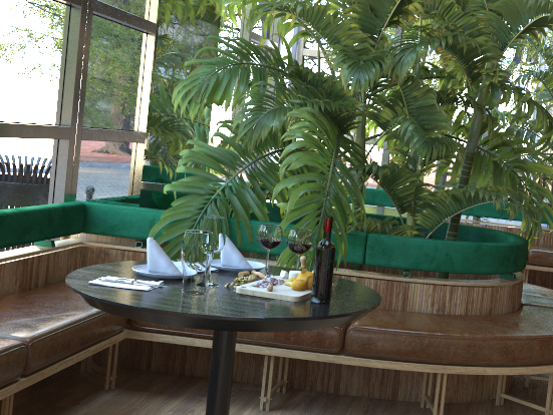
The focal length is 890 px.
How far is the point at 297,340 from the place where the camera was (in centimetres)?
417

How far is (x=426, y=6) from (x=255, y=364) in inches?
94.4

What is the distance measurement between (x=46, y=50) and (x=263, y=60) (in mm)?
1133

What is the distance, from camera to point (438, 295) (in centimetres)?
454

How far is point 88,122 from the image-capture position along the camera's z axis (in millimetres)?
5009

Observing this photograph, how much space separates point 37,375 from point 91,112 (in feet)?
5.93

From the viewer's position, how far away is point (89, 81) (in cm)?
499

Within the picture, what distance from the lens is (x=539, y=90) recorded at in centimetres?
845

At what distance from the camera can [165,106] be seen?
16.9 feet

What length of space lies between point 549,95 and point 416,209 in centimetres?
400

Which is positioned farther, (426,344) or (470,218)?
(470,218)

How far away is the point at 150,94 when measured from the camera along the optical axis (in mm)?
4919

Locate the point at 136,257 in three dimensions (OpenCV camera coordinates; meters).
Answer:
(-0.71, 0.26, 4.87)

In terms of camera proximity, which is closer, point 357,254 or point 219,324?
point 219,324

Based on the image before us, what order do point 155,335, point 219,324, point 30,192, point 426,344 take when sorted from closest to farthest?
point 219,324
point 426,344
point 155,335
point 30,192

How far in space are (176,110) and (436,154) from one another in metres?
1.40

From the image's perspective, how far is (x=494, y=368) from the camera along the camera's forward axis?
409 cm

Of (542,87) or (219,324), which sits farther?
(542,87)

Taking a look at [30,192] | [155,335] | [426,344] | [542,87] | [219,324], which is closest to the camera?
[219,324]

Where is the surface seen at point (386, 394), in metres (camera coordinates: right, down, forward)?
(0.57, 0.96, 4.59)

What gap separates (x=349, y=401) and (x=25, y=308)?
1597 mm

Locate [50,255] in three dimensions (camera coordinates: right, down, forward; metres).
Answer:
(-1.08, 0.23, 4.63)

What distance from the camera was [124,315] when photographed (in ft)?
9.54
